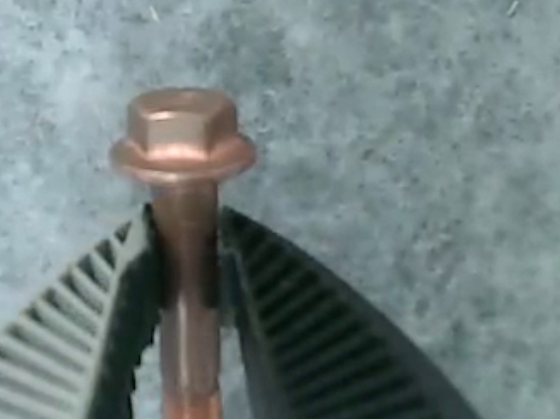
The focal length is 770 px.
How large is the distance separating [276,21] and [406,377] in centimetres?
7.0

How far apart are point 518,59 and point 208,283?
0.234 ft

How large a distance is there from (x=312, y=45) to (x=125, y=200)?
0.043 meters

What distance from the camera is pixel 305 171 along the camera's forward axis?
0.139 metres

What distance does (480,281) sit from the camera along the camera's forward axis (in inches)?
5.79

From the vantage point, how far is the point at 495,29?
0.467 feet

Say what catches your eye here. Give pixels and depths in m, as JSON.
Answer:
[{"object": "bolt", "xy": [185, 139], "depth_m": 0.110}]

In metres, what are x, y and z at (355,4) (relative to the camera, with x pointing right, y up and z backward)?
(0.014, 0.037, -0.136)

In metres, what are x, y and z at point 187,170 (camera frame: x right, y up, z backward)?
(-0.013, 0.006, -0.111)

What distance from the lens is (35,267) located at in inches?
5.32

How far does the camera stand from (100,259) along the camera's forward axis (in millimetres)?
112

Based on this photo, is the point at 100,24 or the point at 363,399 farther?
the point at 100,24

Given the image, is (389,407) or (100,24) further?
(100,24)

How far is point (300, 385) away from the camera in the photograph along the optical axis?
0.094 m

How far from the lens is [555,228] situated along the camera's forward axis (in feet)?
0.488

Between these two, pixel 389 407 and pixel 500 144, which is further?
pixel 500 144

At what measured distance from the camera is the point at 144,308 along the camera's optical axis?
115mm

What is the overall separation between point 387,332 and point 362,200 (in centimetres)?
4.5
